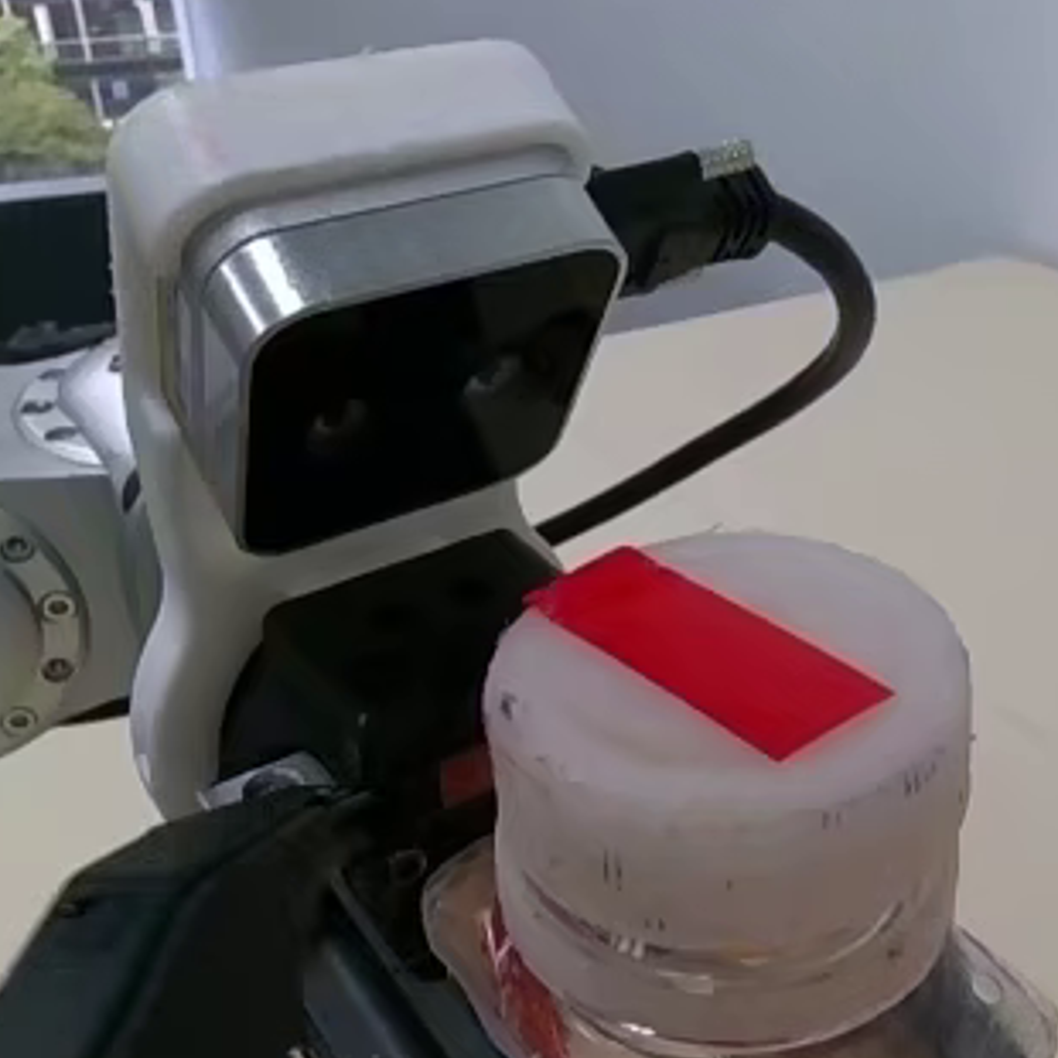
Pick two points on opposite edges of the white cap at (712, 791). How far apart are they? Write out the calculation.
True size ≈ 3.7 cm
Opposite edges: (499, 791), (967, 791)
Size in the image = 967 − 499 = 468 px
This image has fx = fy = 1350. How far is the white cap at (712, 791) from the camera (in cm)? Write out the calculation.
Depth = focal length × true size / size in the image = 1350 × 3.7 / 468 = 10.7 cm
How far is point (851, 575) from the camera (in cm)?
11.8
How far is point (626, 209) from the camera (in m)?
0.154
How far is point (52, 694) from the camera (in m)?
0.227
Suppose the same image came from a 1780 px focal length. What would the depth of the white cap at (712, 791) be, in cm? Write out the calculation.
Depth = focal length × true size / size in the image = 1780 × 3.7 / 468 = 14.1 cm
